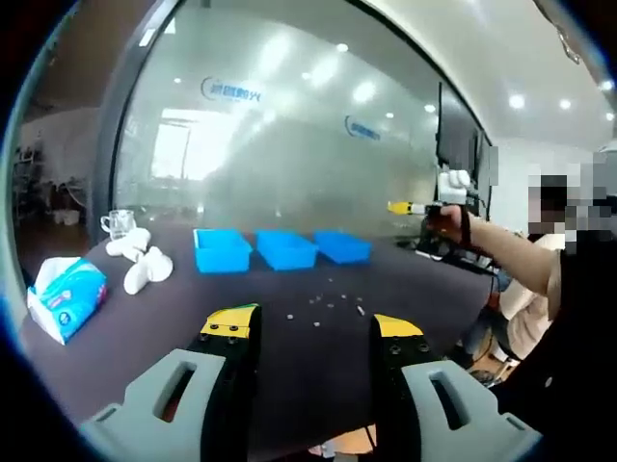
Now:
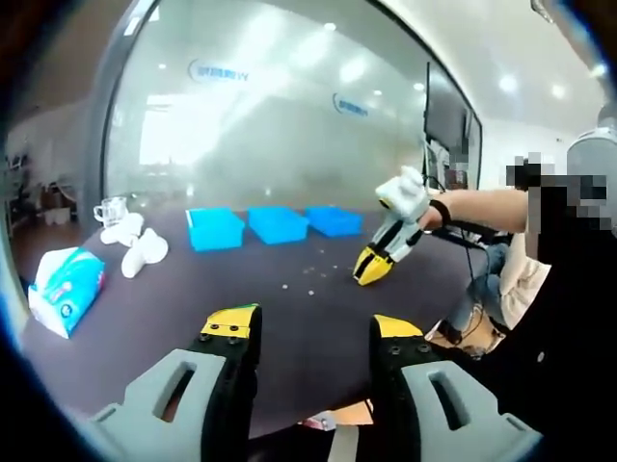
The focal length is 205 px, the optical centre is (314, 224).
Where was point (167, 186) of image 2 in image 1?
[178, 200]
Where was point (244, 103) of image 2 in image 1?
[256, 123]
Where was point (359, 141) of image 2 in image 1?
[370, 166]
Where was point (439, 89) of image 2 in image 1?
[450, 111]
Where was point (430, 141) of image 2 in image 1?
[442, 165]
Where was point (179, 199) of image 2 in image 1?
[189, 216]
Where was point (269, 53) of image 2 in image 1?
[282, 73]
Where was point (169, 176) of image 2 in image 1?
[180, 191]
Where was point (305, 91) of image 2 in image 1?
[317, 114]
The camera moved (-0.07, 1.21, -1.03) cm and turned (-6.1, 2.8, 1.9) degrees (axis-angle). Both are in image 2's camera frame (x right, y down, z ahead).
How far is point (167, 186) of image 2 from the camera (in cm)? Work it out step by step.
Match in image 1: (178, 200)
Lens distortion: too large to triangulate
Depth: about 57.4 cm
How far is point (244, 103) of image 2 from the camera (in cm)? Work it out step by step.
Match in image 1: (256, 123)
Lens distortion: too large to triangulate
Depth: about 63.1 cm
